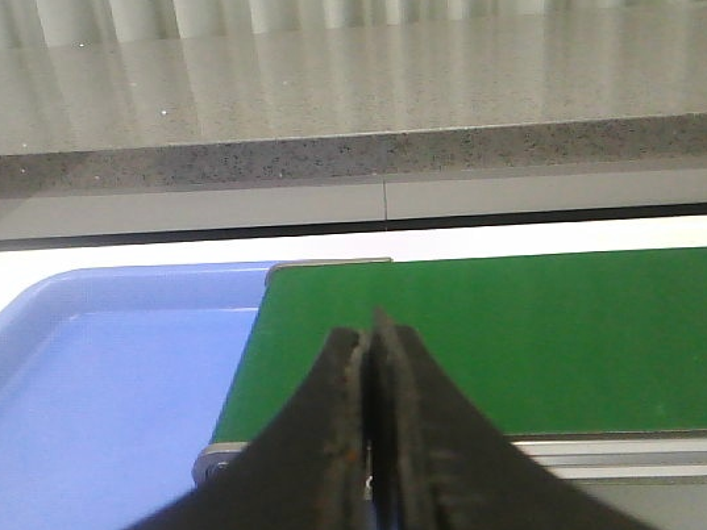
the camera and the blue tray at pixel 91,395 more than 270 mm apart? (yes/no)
yes
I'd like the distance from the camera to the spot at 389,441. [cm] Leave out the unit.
9.4
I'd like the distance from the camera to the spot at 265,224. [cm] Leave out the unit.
61.8
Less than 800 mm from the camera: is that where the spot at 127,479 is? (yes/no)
yes
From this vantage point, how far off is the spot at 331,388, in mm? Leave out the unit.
91
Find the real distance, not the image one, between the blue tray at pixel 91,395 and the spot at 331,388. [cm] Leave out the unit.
37.6
